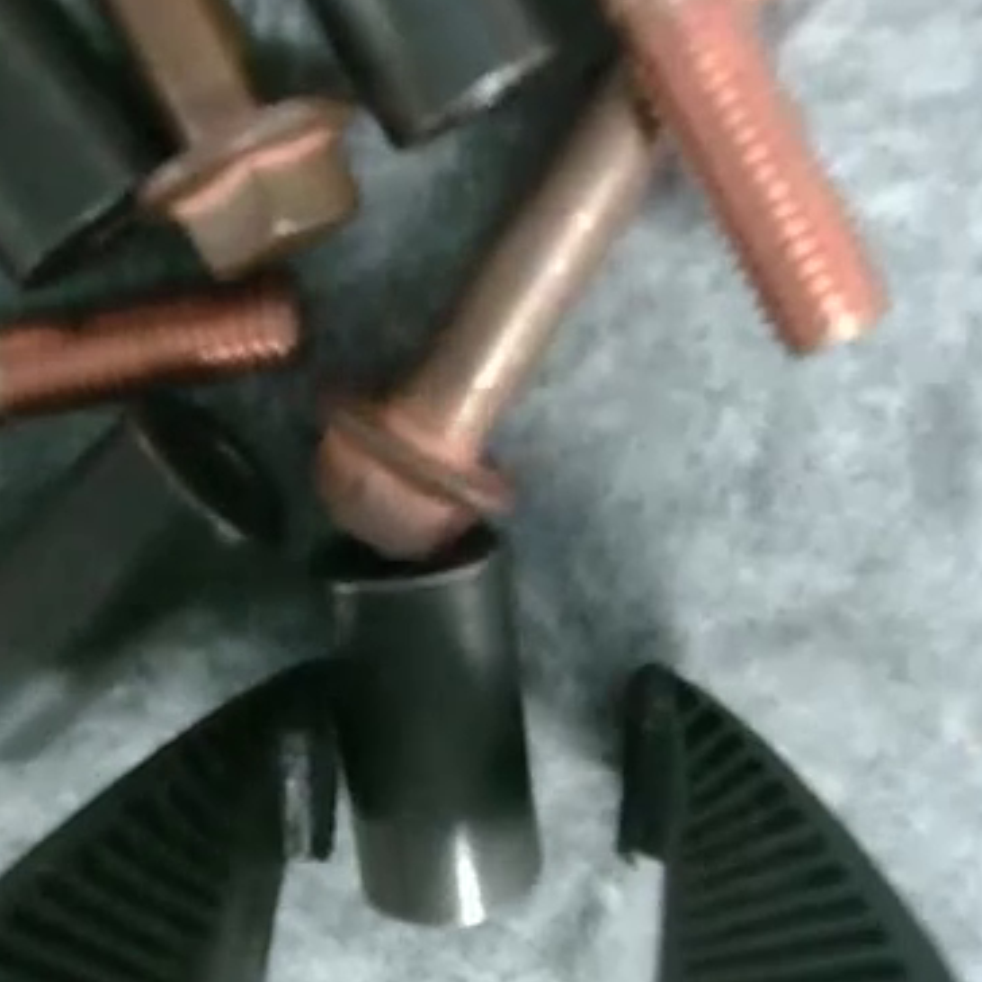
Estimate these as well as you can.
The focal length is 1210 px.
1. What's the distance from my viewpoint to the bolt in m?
0.097 meters or so.
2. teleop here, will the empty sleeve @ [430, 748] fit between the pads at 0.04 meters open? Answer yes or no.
Yes.
